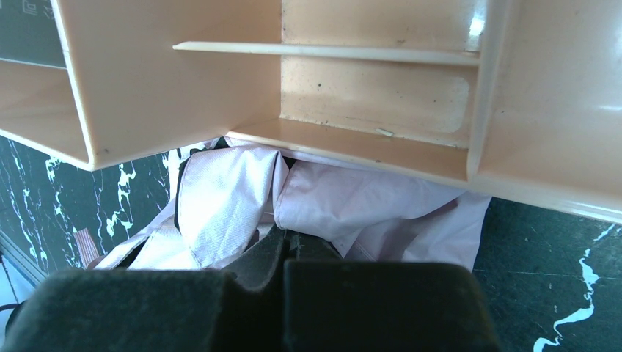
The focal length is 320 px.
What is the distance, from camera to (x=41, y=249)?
0.434m

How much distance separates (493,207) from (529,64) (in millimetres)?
55

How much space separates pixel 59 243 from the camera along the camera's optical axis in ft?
1.267

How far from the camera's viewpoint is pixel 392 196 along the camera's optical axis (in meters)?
0.109

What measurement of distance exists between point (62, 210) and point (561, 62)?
0.432 meters

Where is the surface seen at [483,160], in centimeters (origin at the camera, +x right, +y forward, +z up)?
(4.2, 7.7, 0.4)

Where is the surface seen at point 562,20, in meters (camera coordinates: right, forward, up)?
(0.059, 0.074, 0.037)

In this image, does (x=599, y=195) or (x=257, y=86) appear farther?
(x=257, y=86)

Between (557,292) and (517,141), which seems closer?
(517,141)

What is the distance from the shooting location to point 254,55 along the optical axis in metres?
0.113

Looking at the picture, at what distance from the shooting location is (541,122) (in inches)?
3.07

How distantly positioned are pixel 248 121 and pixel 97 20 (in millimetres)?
57

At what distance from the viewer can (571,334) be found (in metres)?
0.114

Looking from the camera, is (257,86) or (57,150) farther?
(257,86)

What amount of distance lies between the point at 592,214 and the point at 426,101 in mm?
55

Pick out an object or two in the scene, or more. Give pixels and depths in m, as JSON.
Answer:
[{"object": "pink folds", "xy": [221, 194], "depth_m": 0.124}, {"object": "organiser", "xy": [367, 89], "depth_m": 0.114}]

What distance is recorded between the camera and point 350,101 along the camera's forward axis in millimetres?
118

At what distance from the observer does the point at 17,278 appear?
567mm
